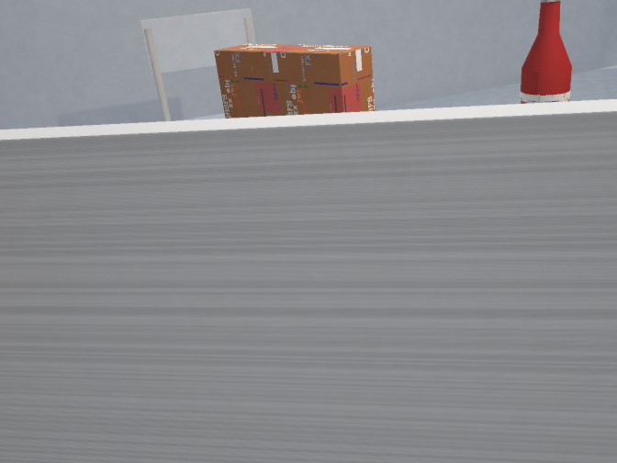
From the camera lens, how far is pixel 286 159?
0.251 metres

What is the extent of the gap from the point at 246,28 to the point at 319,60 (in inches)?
71.30

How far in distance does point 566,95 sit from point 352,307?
762 millimetres

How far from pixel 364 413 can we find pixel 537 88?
73.6 cm

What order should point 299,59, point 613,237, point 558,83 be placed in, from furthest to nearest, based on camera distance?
point 558,83 → point 299,59 → point 613,237

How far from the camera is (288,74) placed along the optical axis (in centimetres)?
65.5

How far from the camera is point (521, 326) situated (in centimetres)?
26.3

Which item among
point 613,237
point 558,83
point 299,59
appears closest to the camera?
point 613,237

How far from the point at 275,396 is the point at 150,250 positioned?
3.99 inches

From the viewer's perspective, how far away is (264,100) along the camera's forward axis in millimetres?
697

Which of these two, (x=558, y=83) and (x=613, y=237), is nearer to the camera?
(x=613, y=237)

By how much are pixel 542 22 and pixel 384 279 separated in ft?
2.486

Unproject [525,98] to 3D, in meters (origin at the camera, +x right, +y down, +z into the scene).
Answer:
(0.347, -0.212, 0.904)

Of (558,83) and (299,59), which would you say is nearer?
(299,59)

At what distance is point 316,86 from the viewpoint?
2.077 feet

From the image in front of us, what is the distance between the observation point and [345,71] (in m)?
0.609

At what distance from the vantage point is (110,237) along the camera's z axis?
0.939ft

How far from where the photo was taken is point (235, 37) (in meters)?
2.306

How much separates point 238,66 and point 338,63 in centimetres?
15.9

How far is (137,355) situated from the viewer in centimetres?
31.6

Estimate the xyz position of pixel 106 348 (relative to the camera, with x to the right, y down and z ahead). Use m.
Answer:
(-0.108, 0.063, 0.318)

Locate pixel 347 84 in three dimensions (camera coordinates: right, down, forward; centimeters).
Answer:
(4.2, -15.7, 61.5)
